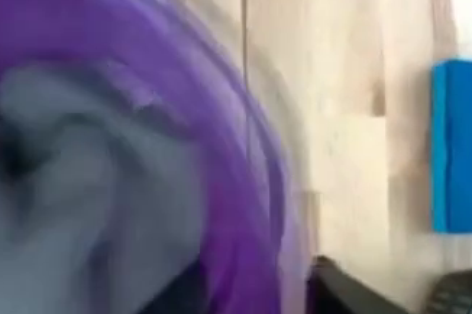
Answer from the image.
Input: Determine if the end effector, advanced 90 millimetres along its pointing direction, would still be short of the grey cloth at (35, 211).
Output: no
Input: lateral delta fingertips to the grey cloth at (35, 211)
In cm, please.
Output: left 7.5
